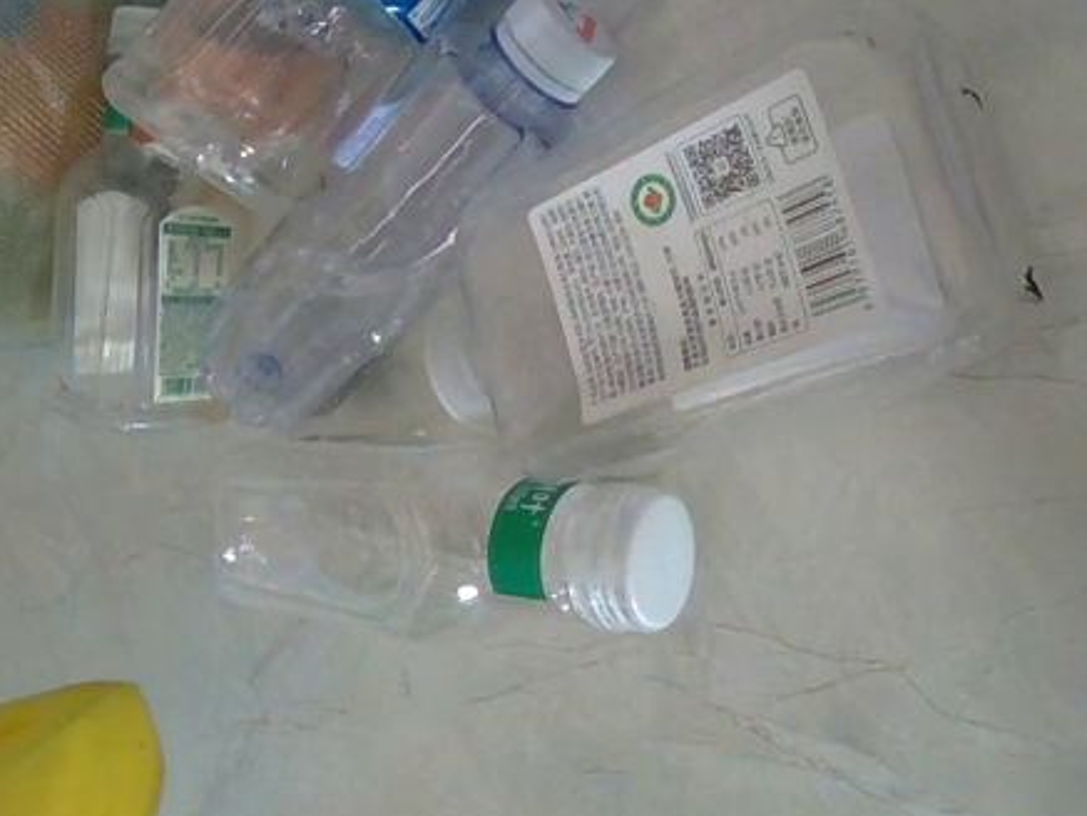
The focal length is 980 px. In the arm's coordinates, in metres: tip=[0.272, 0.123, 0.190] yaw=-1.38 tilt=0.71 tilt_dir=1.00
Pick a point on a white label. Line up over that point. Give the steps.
White label: at (712, 257)
Spot straight below the gripper: (1015, 501)
Offset right in the image ≈ -0.058 m
Offset up in the image ≈ 0.060 m
Image right, in the arm's axes = (cos(yaw), sin(yaw)) = (cos(-1.38), sin(-1.38)) = (0.190, -0.982)
Image up, in the arm's axes = (-sin(yaw), cos(yaw)) = (0.982, 0.190)
Move = offset right * image right + offset up * image up = -0.058 * (0.190, -0.982) + 0.060 * (0.982, 0.190) = (0.048, 0.068) m
New position = tip + move = (0.272, 0.123) + (0.048, 0.068) = (0.320, 0.191) m
Length of the move = sqrt(0.048^2 + 0.068^2) = 0.083 m
Lined up before moving (within 0.02 m)? 0.083 >= 0.02, so no
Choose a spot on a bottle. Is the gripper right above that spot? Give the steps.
Bottle: at (264, 63)
Spot straight below the gripper: (1015, 501)
Offset right in the image ≈ -0.189 m
Offset up in the image ≈ 0.123 m
Image right, in the arm's axes = (cos(yaw), sin(yaw)) = (cos(-1.38), sin(-1.38)) = (0.190, -0.982)
Image up, in the arm's axes = (-sin(yaw), cos(yaw)) = (0.982, 0.190)
Move = offset right * image right + offset up * image up = -0.189 * (0.190, -0.982) + 0.123 * (0.982, 0.190) = (0.085, 0.209) m
New position = tip + move = (0.272, 0.123) + (0.085, 0.209) = (0.357, 0.332) m
Length of the move = sqrt(0.085^2 + 0.209^2) = 0.226 m
Lined up (within 0.02 m)? 0.226 >= 0.02, so no
